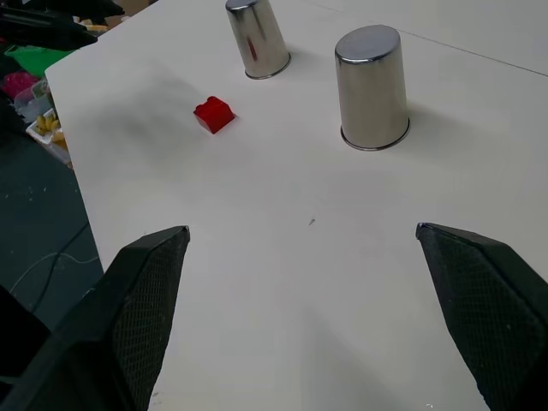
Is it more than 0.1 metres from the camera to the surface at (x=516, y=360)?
No.

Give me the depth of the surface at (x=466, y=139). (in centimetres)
Roughly 25.7 centimetres.

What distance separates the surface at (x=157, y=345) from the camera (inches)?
Roughly 2.9 inches.

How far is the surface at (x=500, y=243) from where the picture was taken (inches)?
Roughly 3.0 inches.

